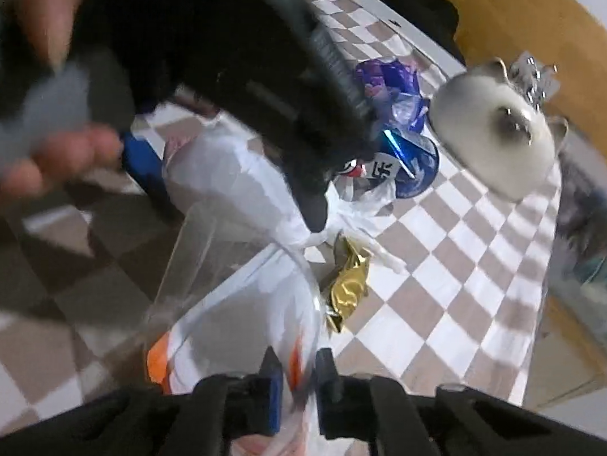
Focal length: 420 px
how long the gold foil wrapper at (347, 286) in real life 5.5 centimetres
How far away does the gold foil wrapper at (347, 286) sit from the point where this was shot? 24.6 centimetres
